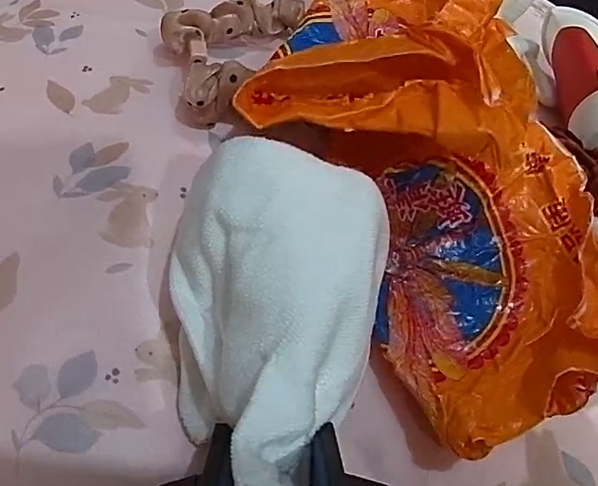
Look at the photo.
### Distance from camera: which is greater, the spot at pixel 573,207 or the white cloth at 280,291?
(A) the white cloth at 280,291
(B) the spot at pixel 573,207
(B) the spot at pixel 573,207

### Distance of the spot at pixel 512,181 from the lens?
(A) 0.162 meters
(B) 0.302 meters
(A) 0.162 meters

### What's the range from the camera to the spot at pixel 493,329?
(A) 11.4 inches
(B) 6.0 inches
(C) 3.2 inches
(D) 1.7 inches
(B) 6.0 inches

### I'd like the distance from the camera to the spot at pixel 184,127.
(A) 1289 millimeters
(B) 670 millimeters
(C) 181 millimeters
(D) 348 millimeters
(C) 181 millimeters

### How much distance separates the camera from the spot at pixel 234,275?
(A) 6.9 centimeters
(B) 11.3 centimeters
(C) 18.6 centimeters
(B) 11.3 centimeters

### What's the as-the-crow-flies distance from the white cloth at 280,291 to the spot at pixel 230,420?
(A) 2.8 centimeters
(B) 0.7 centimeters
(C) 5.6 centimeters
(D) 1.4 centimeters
(A) 2.8 centimeters

